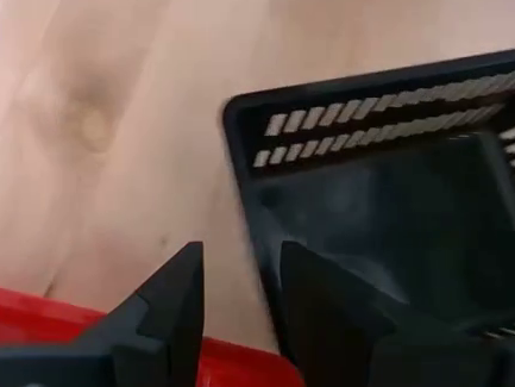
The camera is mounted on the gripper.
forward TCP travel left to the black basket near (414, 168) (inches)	3.0
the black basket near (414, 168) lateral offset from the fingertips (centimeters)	8.3 to the right
